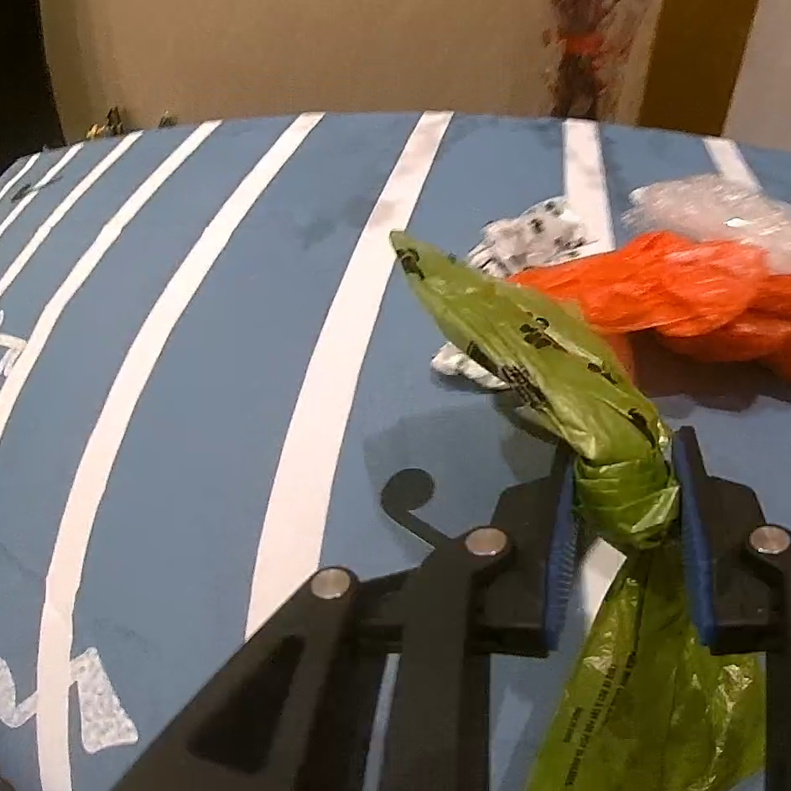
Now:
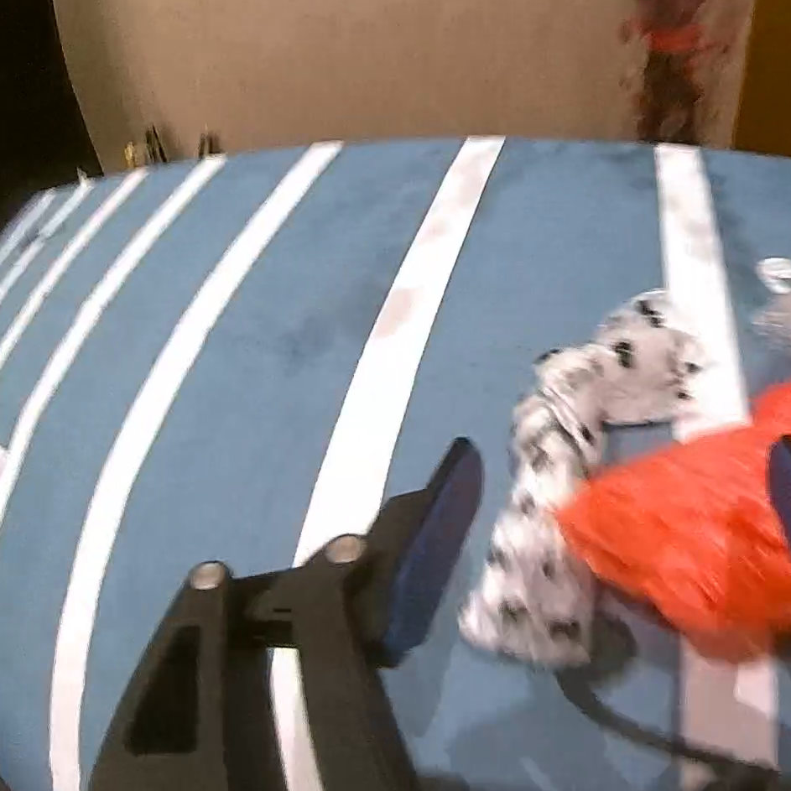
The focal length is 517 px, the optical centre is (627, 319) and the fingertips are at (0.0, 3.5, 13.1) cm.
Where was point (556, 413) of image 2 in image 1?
[495, 251]
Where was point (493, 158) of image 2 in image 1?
[445, 125]
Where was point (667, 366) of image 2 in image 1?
[564, 237]
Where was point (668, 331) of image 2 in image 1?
[566, 219]
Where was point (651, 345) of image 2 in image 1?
[555, 223]
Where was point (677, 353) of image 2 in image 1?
[572, 231]
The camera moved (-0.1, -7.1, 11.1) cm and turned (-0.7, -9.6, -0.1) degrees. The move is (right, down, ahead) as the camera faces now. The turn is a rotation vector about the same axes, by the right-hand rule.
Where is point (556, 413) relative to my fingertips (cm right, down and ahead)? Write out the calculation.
In image 1: (495, 251)
Lens distortion: small
With the camera's turn undone = (495, 251) rotated by (0.7, 9.6, 0.1) degrees = (584, 246)
Parallax in y = 246 - 413 = -167 px
Pixels from centre = 246 - 319 = -73 px
Depth = (focal length · move down - pixels from centre · move ahead) / parallax = (517 · (-7.1) - (-73) · 11.1) / (-167) = (-3670.7 - (-810.3)) / (-167) = -2860.4 / (-167) = 17.1 cm
Right of the camera = (x - centre x) · depth / focal length = (556 - 627) · 17.1 / 517 = -2.3 cm
Down from the camera = (y - centre y) · depth / focal length = (413 - 319) · 17.1 / 517 = 3.1 cm
From the fingertips = (right, down, depth) - fingertips = (-2.3, 3.1, 17.1) - (0.0, 3.5, 13.1) = (-2.3, -0.4, 4.0) cm
Between the fingers? no
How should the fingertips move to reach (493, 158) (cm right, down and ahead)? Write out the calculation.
In image 1: (445, 125)
Lens distortion: too large to triangulate
Estimated depth ≈ 31.9 cm
Right of the camera ≈ -8.8 cm
Down from the camera ≈ -10.6 cm
From the fingertips = (right, down, depth) - fingertips = (-8.8, -10.6, 31.9) - (0.0, 3.5, 13.1) = (-8.8, -14.1, 18.8) cm
Between the fingers? no
